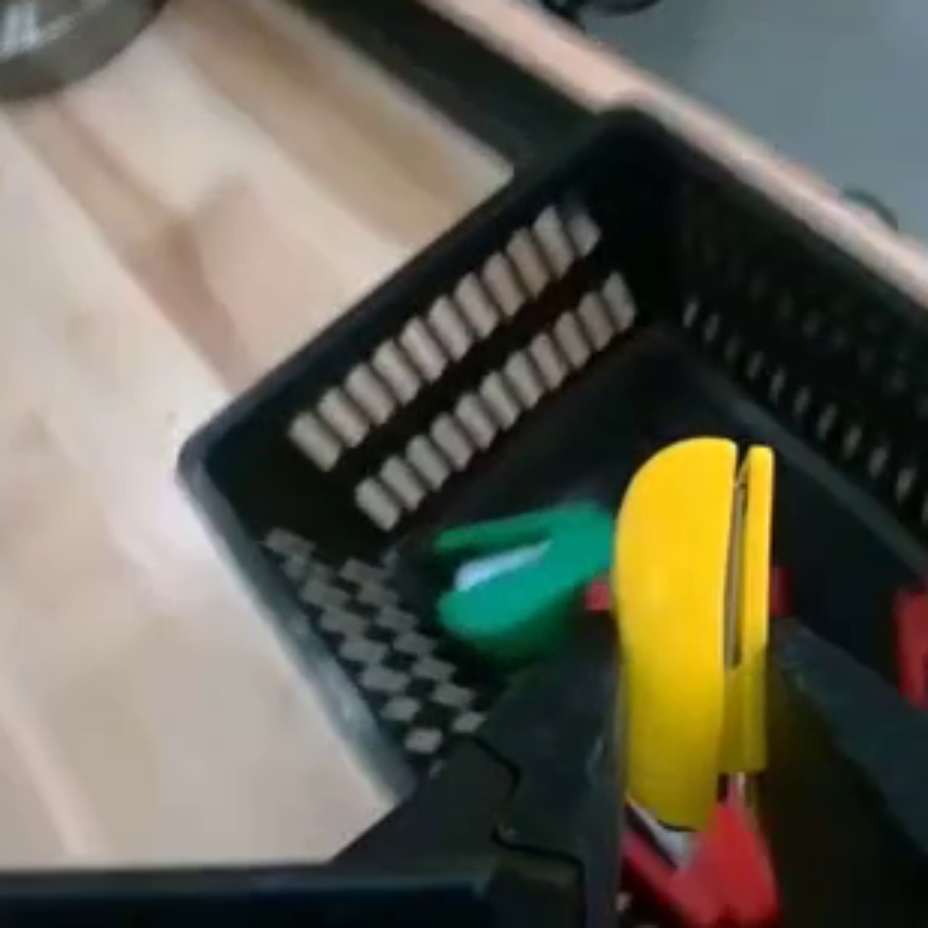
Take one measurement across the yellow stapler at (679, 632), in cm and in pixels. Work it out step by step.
Physical size ≈ 1.5 cm
Edges: (618, 631), (768, 635)
Size in the image = sqrt((768 - 618)^2 + (635 - 631)^2) = 150 px
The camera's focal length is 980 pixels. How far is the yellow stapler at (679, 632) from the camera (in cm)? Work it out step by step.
Distance from the camera = focal length * physical size / size in the image = 980 * 1.5 / 150 = 9.8 cm
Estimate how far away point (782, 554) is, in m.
0.195
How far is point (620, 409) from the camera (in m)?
0.218
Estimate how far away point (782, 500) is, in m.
0.199
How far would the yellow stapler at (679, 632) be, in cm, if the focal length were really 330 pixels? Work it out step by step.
Distance from the camera = focal length * physical size / size in the image = 330 * 1.5 / 150 = 3.3 cm
